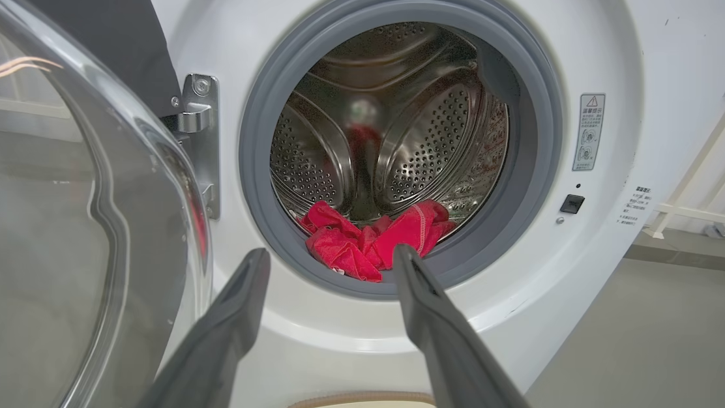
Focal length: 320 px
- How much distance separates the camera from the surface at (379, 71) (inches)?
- 21.2in or so.
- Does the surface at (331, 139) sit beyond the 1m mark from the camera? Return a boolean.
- False
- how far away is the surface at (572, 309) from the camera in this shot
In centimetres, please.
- About 41.3cm from the camera.
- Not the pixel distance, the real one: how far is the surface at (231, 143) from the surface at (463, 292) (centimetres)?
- Approximately 31.3cm.
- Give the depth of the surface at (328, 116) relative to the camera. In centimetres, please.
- The camera is 57.9cm from the surface at (328, 116).
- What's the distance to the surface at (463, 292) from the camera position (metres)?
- 0.399m, roughly.
